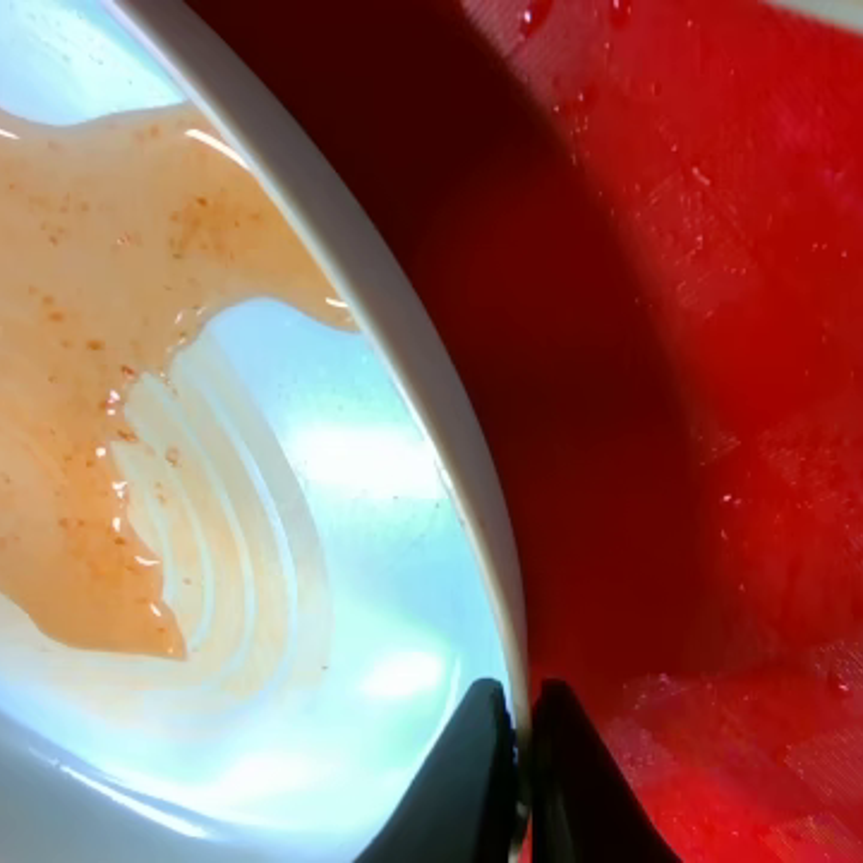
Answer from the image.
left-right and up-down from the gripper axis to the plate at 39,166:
Left by 5.4 centimetres; up by 6.2 centimetres
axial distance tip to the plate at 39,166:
1.9 centimetres
